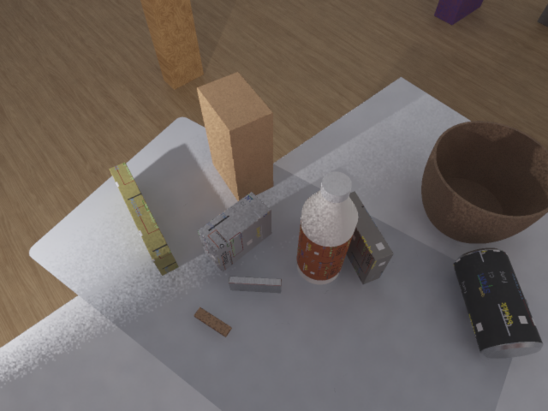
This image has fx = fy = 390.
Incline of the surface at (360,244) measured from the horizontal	89 degrees
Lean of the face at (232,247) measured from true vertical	0 degrees
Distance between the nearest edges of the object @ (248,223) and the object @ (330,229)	50 mm
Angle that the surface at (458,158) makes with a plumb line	15 degrees
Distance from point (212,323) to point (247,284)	65 mm
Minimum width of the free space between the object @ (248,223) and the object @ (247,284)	21 mm
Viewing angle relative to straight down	33 degrees
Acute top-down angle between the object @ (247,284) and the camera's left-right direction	3 degrees
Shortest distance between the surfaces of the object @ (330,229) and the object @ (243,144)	115 mm
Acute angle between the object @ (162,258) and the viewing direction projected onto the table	31 degrees
